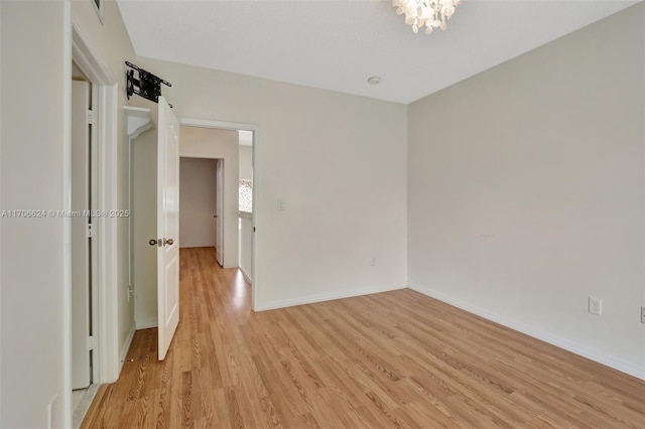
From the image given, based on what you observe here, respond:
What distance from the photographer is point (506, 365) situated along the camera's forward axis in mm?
2168

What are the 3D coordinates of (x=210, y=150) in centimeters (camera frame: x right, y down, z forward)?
(-200, -114, 521)

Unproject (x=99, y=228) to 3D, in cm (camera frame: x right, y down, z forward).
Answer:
(-142, 9, 187)

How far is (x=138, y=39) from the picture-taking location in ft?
7.97

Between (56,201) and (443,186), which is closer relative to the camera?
(56,201)

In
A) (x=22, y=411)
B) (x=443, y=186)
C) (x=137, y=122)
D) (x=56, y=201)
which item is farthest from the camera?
(x=443, y=186)

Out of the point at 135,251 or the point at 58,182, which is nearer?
the point at 58,182

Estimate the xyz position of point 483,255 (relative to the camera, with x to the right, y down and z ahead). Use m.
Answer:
(1.70, 0.43, 3.08)

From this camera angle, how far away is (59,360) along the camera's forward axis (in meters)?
1.20

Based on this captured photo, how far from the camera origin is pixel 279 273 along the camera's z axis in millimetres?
3330

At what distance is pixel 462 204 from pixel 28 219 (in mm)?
3472

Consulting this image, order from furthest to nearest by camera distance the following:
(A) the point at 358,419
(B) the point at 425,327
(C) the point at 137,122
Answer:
1. (B) the point at 425,327
2. (C) the point at 137,122
3. (A) the point at 358,419

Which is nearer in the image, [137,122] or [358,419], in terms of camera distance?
[358,419]

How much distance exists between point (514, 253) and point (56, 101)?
11.2 ft

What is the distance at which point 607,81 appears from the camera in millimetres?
2172

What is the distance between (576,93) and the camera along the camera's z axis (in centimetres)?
234

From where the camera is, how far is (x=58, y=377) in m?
1.20

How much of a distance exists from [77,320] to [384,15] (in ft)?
9.48

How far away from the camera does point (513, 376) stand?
2.03m

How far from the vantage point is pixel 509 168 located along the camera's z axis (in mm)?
2828

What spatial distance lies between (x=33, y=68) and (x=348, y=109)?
3.06m

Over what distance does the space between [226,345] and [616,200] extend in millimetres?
3192

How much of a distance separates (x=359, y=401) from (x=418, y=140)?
3179mm
